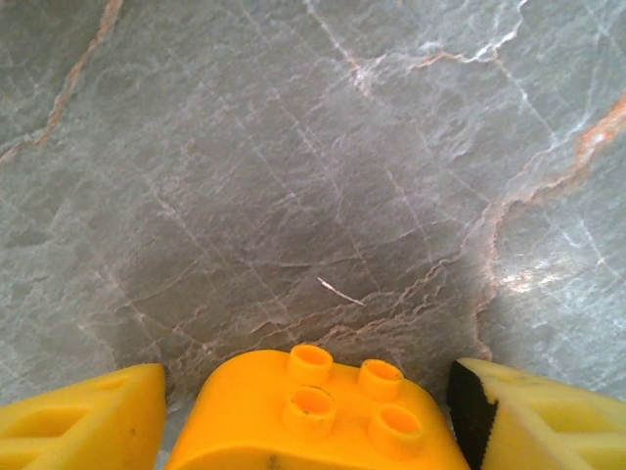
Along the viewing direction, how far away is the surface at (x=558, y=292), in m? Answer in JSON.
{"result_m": 0.088}
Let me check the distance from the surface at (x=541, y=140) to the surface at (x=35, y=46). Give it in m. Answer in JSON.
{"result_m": 0.108}
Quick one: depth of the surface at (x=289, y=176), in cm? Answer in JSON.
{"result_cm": 8.4}
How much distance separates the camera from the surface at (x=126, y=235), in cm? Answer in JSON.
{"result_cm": 8.6}
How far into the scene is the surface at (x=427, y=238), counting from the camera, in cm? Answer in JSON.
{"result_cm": 8.6}
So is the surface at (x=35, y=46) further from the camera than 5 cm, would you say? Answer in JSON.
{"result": true}
